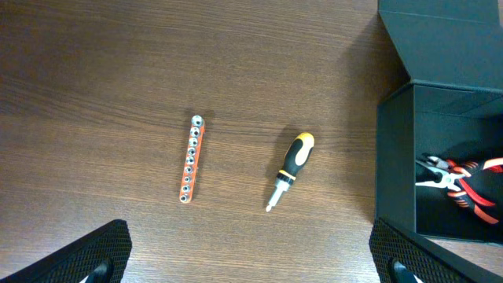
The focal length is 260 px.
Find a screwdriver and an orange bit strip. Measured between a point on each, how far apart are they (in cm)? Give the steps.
Screwdriver: pixel (290, 170), depth ≈ 34.1 cm
Orange bit strip: pixel (190, 159), depth ≈ 34.7 cm
Gap across the image ≈ 13.5 cm
Depth gap = 34.7 - 34.1 = 0.6 cm
Total distance = √(gap across the image² + depth gap²) = √(13.5² + 0.6²) = 13.5 cm
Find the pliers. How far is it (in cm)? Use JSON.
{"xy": [460, 177], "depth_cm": 35.2}
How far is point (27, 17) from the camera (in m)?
0.40
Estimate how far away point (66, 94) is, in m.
0.38
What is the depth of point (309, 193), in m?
0.36
